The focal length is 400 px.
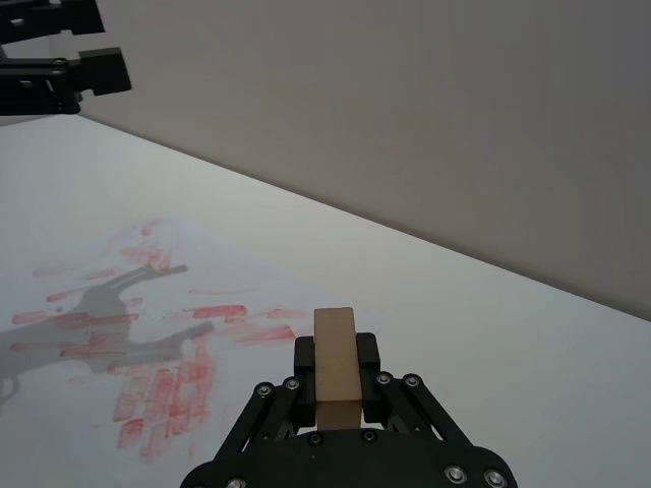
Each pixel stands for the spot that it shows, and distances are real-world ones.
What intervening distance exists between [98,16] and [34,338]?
226mm

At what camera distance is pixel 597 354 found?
0.293 m

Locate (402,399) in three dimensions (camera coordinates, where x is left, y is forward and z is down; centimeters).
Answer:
(-2.5, 13.4, 5.2)

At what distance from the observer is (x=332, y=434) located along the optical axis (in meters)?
0.110

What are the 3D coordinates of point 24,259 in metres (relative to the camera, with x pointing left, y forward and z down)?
(0.278, 0.363, 0.014)

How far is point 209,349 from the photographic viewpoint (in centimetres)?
28.6

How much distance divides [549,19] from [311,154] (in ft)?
0.828

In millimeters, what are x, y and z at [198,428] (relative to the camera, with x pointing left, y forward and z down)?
(77, 236, 110)

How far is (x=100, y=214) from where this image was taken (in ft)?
1.424

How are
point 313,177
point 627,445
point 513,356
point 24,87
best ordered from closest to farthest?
1. point 24,87
2. point 627,445
3. point 513,356
4. point 313,177

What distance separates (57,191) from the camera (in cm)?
47.2

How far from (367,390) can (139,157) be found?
538 mm

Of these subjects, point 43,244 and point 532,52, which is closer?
point 532,52

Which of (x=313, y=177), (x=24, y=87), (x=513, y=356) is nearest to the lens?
(x=24, y=87)

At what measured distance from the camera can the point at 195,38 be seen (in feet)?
1.550

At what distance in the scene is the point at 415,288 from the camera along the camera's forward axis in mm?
348

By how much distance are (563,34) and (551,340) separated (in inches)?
8.67

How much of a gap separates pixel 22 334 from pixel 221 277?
0.149 meters

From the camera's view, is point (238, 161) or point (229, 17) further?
point (238, 161)

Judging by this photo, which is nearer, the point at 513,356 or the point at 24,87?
the point at 24,87

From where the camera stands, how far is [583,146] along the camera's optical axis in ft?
0.965

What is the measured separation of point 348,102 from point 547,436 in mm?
320

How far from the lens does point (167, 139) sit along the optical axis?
597 mm
